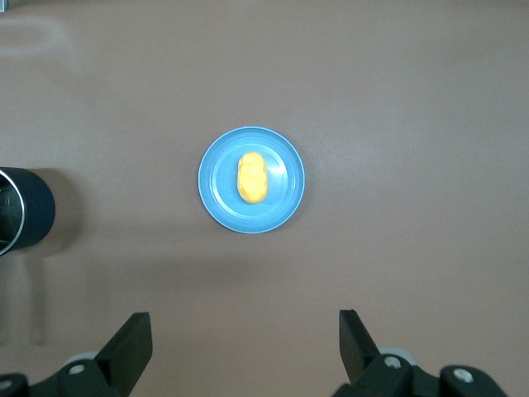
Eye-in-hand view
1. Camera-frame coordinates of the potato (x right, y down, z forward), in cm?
(-2.7, -3.9, 55.8)
